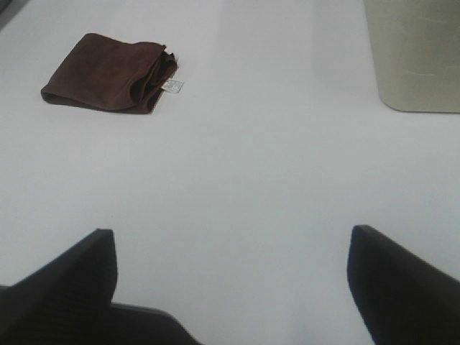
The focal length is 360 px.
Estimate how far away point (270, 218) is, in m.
0.379
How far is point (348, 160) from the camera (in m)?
0.414
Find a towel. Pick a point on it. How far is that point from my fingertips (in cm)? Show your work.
Where the fingertips would meet: at (230, 253), depth ≈ 12.0 cm
Towel: at (110, 72), depth ≈ 53.1 cm
Ahead = object depth − fingertip depth = 53.1 − 12.0 = 41.1 cm
Right of the fingertips ≈ -17.6 cm
Down from the fingertips ≈ -16.0 cm
Straight-line distance = √(ahead² + right² + down²) = √(41.1² + (-17.6)² + (-16.0)²) = 47.5 cm
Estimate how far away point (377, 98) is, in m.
0.468
